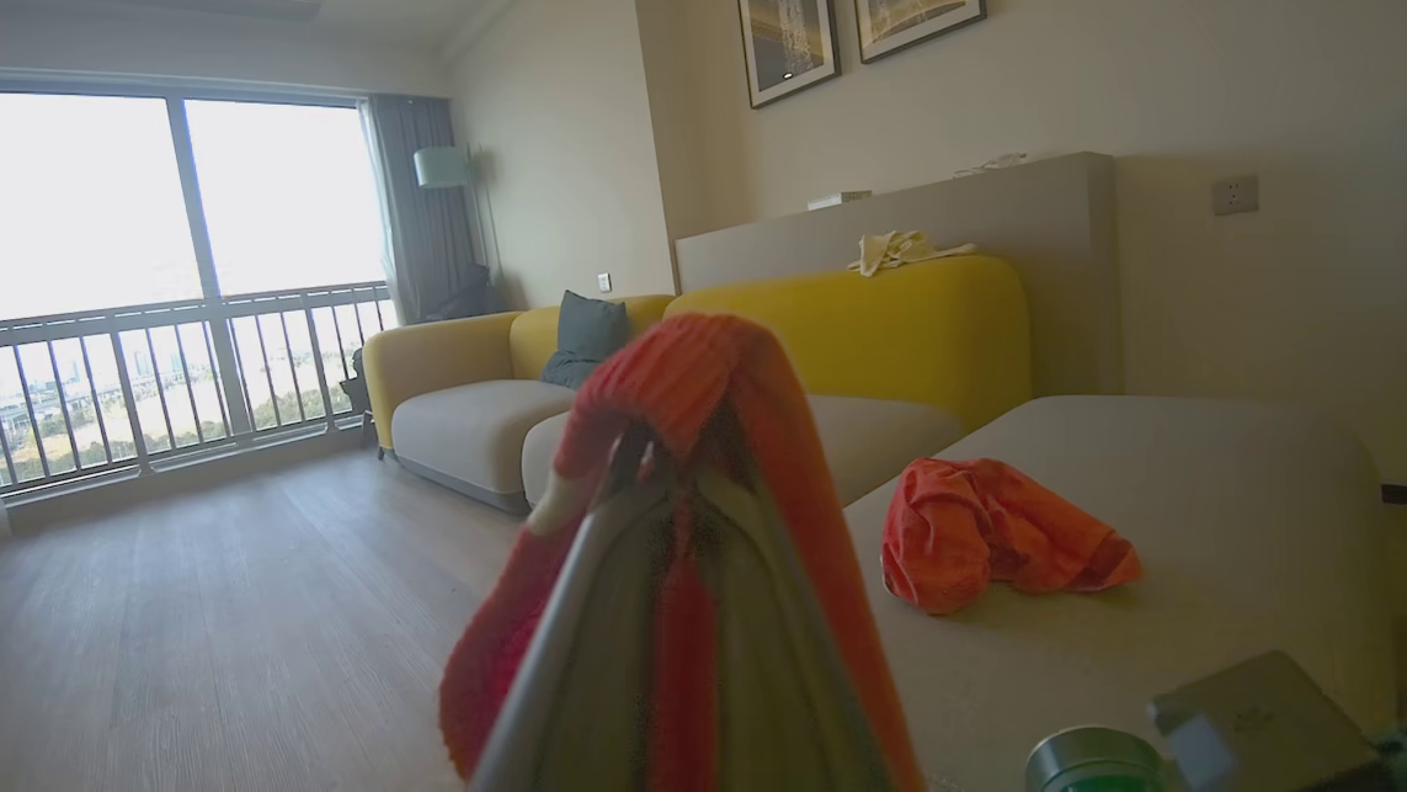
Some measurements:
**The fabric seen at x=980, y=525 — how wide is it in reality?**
About 11.4 centimeters

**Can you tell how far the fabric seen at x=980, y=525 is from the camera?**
About 54.7 centimeters

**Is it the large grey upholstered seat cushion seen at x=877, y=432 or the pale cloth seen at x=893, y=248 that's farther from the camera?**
The pale cloth

